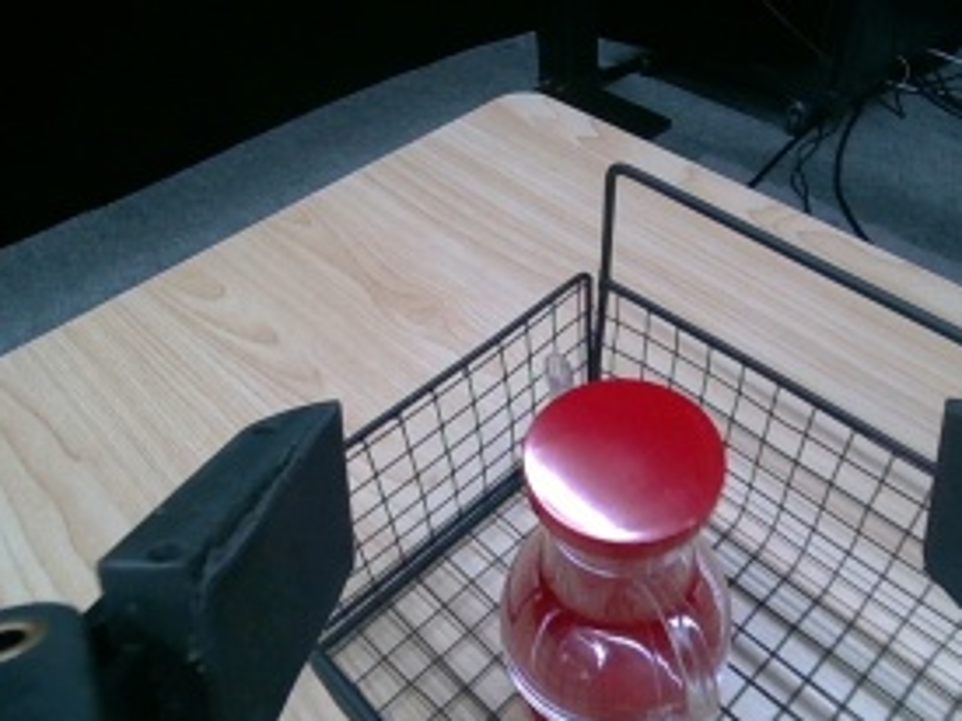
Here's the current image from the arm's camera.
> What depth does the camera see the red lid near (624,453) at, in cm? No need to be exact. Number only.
16
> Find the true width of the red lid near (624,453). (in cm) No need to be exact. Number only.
4
